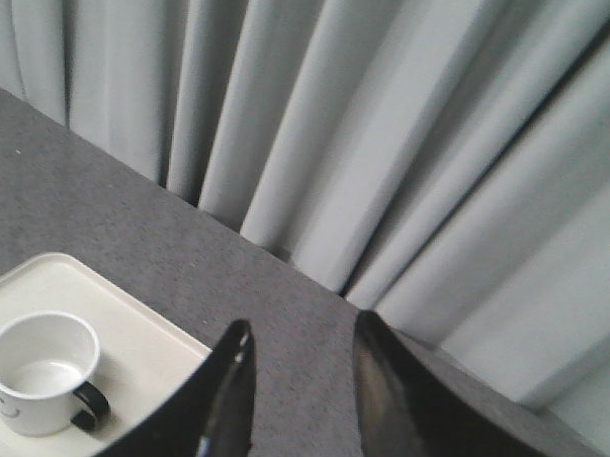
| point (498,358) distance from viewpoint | 28 in. |
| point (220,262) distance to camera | 29 in. |
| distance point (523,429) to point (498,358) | 4 in. |
